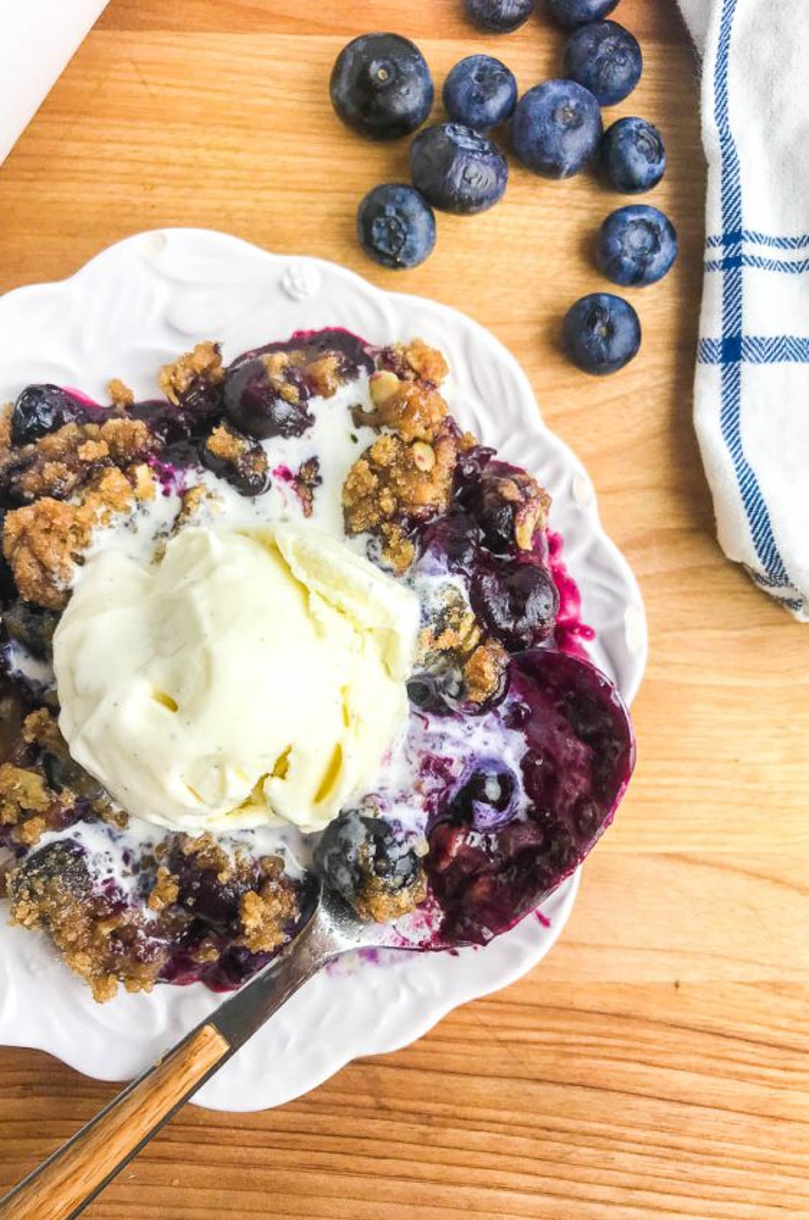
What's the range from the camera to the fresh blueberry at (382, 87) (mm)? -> 283 millimeters.
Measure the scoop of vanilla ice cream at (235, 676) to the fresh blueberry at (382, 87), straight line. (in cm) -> 12.7 centimeters.
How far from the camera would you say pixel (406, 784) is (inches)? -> 10.1 inches.
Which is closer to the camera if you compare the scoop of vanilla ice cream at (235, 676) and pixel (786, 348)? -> The scoop of vanilla ice cream at (235, 676).
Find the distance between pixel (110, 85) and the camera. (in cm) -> 29.8 centimeters.
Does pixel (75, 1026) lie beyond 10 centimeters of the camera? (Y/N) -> Y.
